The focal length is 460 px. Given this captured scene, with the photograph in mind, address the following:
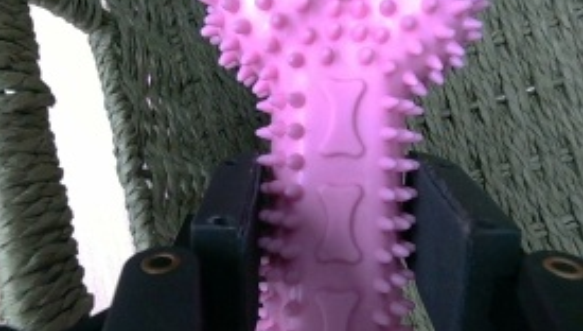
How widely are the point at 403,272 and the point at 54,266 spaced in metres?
0.06

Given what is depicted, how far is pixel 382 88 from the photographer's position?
75 millimetres

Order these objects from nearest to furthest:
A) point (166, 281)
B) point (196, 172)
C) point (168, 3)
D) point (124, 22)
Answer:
point (166, 281)
point (124, 22)
point (196, 172)
point (168, 3)

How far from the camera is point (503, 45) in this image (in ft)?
0.57

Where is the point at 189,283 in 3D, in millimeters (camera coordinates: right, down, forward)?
(-14, 16, 62)

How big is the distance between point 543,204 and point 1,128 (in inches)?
6.72

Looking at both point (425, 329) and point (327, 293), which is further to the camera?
point (425, 329)

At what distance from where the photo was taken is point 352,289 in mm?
75

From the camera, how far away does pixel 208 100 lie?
193 mm

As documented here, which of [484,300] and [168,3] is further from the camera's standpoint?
[168,3]

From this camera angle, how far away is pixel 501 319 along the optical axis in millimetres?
70

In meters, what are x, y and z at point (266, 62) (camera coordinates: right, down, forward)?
(-0.004, -0.017, 0.077)

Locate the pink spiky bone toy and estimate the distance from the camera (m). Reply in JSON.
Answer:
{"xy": [338, 90], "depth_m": 0.074}

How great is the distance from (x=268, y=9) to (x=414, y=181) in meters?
0.04

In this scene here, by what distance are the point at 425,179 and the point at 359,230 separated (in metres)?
0.02

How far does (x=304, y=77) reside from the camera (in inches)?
2.97

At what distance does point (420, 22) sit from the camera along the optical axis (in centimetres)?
7.4

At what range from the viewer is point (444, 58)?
0.254 ft
